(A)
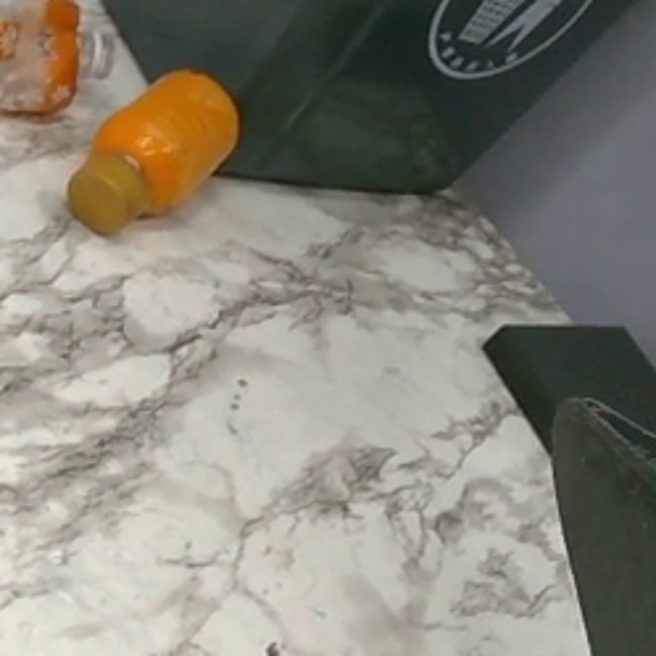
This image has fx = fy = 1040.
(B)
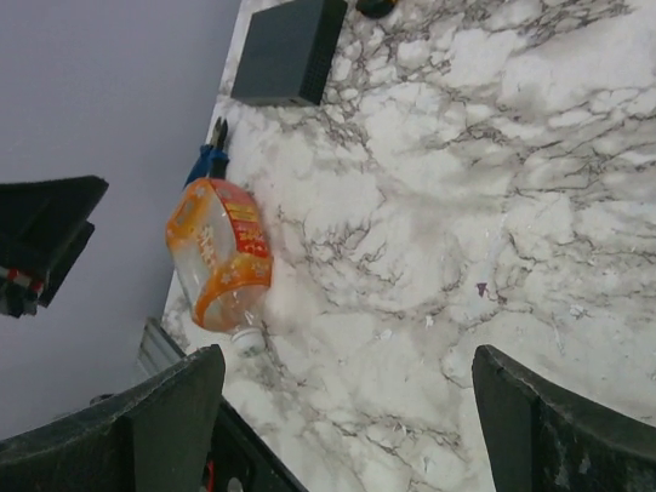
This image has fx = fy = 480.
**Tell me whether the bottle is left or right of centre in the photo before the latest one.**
left

